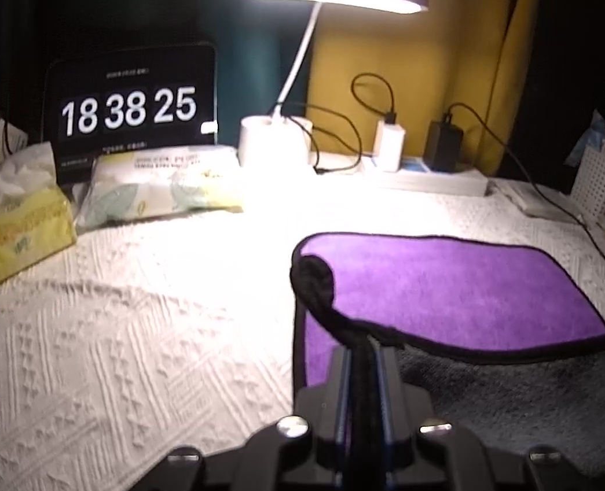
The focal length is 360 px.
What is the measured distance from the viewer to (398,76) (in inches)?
17.62

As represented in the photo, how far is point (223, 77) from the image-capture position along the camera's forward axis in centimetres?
45.0

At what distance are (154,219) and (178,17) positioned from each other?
300 millimetres

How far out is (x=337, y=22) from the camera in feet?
1.354

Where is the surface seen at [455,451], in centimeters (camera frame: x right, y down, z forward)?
(3.1, 4.4, 6.1)

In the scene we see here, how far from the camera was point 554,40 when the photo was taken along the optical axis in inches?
15.46

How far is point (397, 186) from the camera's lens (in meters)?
0.463

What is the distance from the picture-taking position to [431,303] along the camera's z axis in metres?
0.275

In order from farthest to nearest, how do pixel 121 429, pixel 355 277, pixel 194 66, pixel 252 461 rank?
pixel 194 66 > pixel 355 277 > pixel 121 429 > pixel 252 461

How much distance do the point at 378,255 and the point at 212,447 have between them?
0.226 metres

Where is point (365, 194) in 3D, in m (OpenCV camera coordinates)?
(0.079, -0.066, 0.442)

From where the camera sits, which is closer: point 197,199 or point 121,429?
point 121,429

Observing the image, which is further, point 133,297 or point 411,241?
point 411,241

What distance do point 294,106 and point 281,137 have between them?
8.7cm

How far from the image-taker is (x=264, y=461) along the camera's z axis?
65 mm

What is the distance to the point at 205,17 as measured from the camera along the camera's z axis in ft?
1.340

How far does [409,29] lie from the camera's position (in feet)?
1.314

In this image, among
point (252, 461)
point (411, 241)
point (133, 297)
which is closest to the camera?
point (252, 461)

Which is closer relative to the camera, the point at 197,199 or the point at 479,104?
the point at 197,199

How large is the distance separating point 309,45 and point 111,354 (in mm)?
443

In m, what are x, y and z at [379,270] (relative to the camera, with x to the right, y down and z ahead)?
(0.068, 0.022, 0.308)

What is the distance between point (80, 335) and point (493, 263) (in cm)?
38.5

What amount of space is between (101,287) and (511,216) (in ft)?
1.628
